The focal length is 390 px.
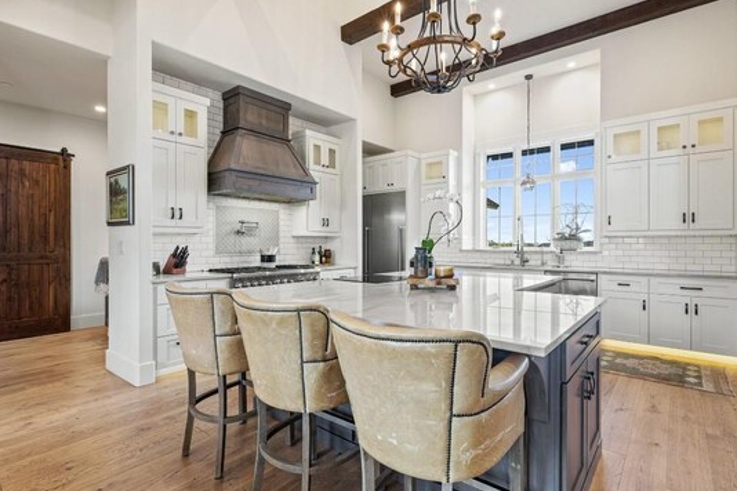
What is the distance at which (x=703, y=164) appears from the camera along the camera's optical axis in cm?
401

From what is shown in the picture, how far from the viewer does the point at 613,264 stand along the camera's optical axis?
187 inches

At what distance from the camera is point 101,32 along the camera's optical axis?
3.58 metres

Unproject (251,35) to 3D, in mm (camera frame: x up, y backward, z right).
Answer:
(2230, -4122, -1229)

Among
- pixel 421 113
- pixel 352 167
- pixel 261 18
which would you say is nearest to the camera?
pixel 261 18

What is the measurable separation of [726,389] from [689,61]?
359 centimetres

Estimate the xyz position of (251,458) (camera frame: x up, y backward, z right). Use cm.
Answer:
(-118, -216, -64)

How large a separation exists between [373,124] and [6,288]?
548 cm

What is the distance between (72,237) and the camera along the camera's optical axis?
5.48 metres

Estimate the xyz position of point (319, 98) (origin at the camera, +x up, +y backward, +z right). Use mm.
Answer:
(1839, -4840, -606)

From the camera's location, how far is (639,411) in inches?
106

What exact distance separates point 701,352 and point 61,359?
21.5ft

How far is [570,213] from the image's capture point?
5332mm

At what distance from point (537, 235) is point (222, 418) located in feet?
16.4

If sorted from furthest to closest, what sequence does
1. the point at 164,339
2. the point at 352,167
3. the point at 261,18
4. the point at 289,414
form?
the point at 352,167, the point at 261,18, the point at 164,339, the point at 289,414

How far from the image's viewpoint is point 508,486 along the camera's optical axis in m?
1.49

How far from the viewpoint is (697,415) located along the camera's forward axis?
8.54 feet

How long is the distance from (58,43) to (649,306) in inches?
247

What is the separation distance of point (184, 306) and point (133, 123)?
7.20 feet

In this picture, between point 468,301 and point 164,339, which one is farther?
point 164,339

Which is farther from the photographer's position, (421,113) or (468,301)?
(421,113)

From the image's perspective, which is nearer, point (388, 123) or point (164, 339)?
point (164, 339)

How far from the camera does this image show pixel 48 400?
2993 millimetres
